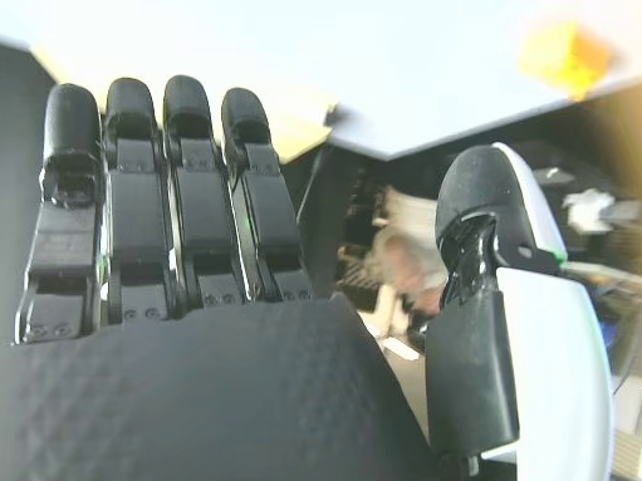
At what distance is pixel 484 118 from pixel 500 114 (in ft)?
0.05

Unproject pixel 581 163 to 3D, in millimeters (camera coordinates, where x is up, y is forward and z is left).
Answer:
(168, 893, -569)

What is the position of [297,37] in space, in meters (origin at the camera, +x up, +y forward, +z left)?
(0.136, 0.270, 0.016)

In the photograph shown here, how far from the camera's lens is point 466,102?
1.035 ft

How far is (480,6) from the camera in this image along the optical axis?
0.20 metres

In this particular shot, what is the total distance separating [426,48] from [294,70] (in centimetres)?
10.9

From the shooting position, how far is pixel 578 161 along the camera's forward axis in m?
0.89

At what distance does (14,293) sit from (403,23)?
1.868 feet

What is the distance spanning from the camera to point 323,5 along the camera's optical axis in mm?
232

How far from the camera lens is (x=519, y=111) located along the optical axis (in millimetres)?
309

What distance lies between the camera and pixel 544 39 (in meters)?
0.21

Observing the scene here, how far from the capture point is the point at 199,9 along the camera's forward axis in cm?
25.6

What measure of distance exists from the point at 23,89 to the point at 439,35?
0.56 m

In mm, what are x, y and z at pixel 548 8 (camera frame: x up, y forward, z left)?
(112, 195, -109)

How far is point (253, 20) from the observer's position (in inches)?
10.18

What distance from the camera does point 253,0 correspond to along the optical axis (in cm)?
23.8
